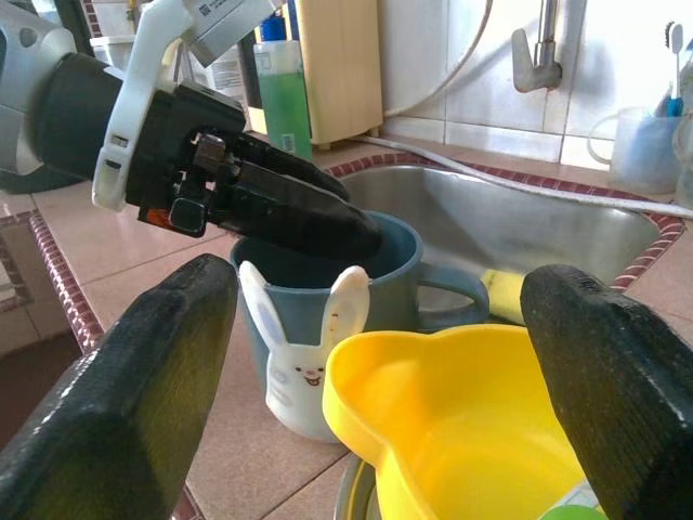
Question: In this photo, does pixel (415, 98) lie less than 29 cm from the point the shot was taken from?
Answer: no

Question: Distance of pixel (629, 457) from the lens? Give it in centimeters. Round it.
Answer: Depth: 6 cm.

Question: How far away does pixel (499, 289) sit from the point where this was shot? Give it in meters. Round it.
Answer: Maybe 0.55 m.

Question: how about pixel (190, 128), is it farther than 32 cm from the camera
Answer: no

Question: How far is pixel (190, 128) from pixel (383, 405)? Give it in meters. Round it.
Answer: That's roughly 0.13 m.

